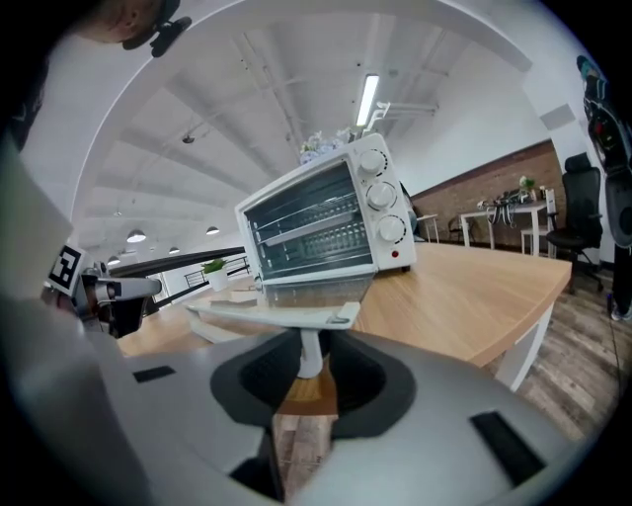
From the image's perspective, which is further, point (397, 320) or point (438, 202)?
point (438, 202)

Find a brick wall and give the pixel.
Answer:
(474,183)

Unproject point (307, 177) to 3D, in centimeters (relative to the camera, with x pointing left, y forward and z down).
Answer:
(2.4, 30.0, -16.2)

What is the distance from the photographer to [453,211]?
104.06 inches

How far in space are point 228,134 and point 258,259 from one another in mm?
3685

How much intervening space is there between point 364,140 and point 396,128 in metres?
4.589

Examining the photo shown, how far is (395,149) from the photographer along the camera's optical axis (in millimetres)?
3910

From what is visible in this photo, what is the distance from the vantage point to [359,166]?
0.244 m

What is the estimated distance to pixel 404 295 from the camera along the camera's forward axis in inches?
7.96

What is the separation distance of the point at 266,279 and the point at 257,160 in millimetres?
4624

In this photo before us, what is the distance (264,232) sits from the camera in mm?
417

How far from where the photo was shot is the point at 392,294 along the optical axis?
8.53 inches

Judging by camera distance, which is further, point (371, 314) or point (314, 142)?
point (314, 142)

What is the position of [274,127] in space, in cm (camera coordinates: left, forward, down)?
(103.7, 277.3, -288.3)

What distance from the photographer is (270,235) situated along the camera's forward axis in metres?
0.414

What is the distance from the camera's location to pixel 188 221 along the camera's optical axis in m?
5.683

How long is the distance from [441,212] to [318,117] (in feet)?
12.313
